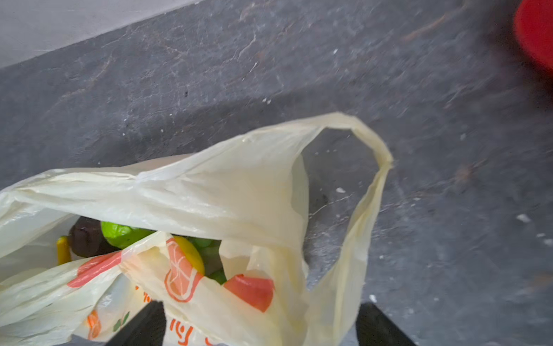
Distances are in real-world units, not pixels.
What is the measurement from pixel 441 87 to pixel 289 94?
17.6 cm

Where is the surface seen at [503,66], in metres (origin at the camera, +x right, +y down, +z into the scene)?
(0.244, -0.107, 0.275)

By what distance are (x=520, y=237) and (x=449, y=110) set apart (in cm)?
13.1

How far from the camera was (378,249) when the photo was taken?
249 mm

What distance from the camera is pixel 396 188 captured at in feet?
0.860

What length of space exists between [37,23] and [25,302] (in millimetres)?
517

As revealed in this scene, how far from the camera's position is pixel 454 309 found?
0.734 ft

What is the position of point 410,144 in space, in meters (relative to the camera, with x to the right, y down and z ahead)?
(0.146, -0.029, 0.272)

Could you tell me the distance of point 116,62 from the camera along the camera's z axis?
0.417m

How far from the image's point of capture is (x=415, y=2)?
319 mm

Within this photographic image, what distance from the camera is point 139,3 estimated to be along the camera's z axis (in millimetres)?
431

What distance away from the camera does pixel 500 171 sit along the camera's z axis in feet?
0.813

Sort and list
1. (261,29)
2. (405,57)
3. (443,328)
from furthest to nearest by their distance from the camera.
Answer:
1. (261,29)
2. (405,57)
3. (443,328)

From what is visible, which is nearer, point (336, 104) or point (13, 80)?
point (336, 104)

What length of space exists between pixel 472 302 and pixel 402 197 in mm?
101

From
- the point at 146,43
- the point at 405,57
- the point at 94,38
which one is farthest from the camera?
the point at 94,38

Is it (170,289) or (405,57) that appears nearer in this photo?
(170,289)

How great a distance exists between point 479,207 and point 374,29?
0.761 feet

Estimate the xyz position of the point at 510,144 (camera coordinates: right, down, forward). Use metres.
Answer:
(0.232, -0.026, 0.253)

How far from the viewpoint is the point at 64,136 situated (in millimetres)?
395

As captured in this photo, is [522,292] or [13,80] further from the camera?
[13,80]

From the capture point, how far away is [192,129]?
0.340 metres

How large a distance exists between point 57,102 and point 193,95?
298mm
